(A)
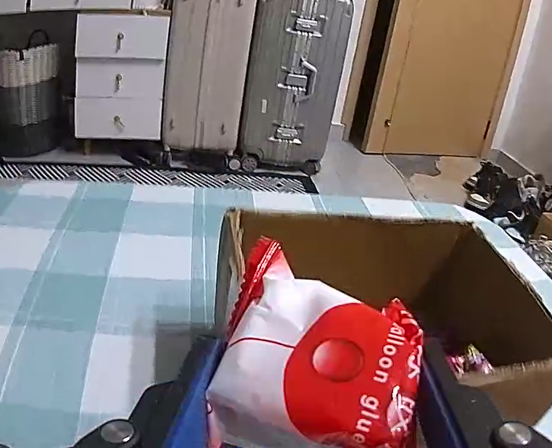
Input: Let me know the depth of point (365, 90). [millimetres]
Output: ~2538 mm
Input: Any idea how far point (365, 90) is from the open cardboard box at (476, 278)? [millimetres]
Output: ~2332 mm
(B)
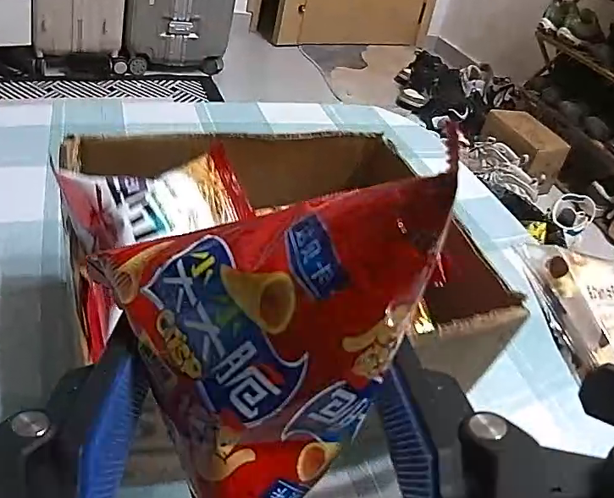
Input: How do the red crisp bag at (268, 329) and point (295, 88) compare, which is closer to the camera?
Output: the red crisp bag at (268, 329)
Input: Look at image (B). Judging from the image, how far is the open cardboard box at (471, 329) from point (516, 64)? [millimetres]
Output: ~2661 mm
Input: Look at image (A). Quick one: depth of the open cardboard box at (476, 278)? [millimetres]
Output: ~392 mm
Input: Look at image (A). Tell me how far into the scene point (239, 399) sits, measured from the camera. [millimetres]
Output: ~97 mm
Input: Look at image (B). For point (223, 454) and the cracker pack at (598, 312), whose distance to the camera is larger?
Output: the cracker pack at (598, 312)
